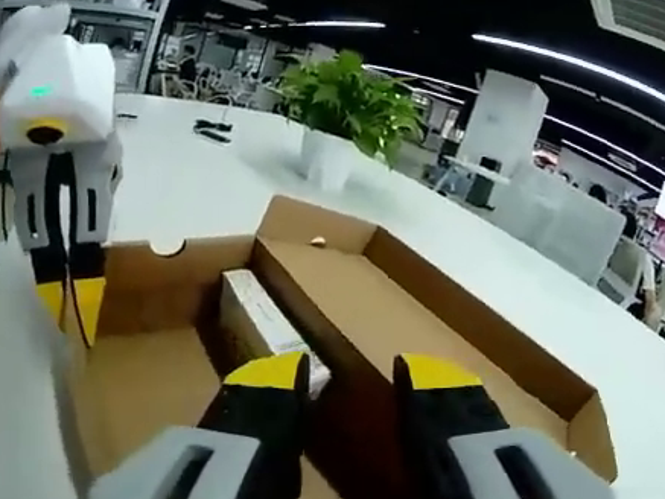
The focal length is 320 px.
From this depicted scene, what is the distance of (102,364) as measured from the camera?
18.8cm

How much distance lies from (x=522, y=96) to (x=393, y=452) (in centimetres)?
538.6

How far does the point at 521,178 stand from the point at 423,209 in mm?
431

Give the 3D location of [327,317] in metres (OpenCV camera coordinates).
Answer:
(-0.003, 0.043, 0.200)

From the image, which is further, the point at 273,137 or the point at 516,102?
the point at 516,102

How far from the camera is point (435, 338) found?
9.98 inches

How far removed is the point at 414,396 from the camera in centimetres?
8.3

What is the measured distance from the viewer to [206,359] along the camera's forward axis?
23.7 cm

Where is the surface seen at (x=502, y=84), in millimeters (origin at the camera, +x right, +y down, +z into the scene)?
(2718, -2547, 4064)

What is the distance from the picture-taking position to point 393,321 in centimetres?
24.5

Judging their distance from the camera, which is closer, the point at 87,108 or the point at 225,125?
the point at 87,108

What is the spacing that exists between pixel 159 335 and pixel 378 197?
0.69 m

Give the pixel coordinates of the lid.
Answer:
(23,405)

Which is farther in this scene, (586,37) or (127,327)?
(586,37)

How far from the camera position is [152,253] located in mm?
207

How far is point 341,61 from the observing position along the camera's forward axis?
62.2cm

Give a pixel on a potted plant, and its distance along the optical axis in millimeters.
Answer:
[353,108], 655 millimeters

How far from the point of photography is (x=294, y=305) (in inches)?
8.76

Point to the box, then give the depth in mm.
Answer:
[435,326], 279 mm

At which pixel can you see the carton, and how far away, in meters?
(260, 314), 0.218 meters

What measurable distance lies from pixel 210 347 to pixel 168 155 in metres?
0.54

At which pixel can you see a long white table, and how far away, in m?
[187, 184], 0.525 m
